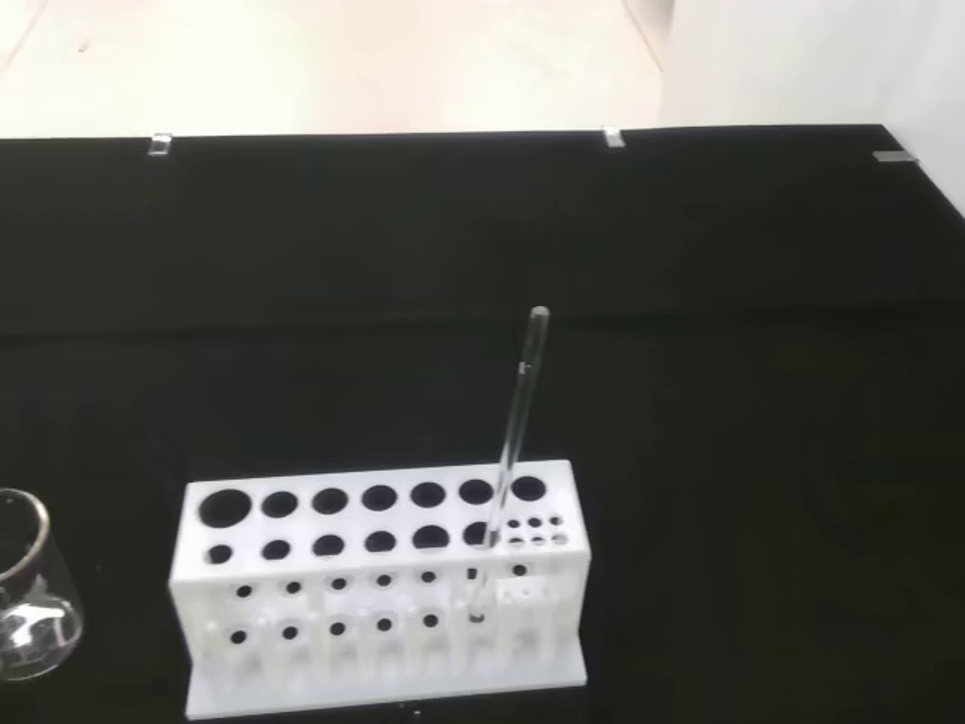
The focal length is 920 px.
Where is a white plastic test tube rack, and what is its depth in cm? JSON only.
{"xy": [377, 604], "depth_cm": 57.5}
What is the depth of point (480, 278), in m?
0.860
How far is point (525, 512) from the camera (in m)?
0.535
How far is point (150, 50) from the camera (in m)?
3.115
